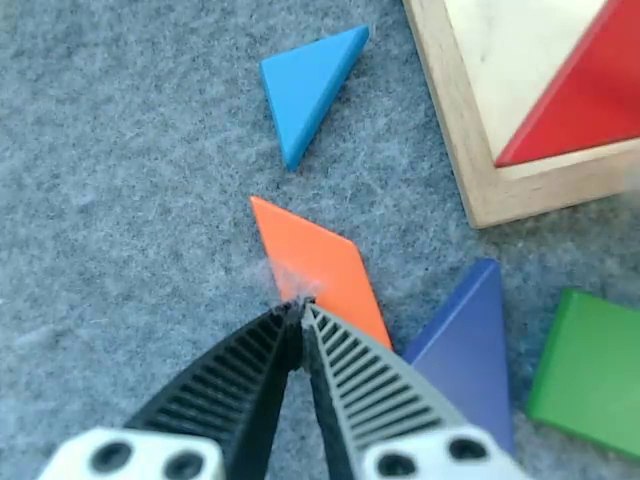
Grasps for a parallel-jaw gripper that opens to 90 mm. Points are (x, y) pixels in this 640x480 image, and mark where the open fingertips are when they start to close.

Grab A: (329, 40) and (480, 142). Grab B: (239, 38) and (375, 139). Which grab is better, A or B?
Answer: B

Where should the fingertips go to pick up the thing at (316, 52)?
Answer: [[239, 57], [366, 121]]

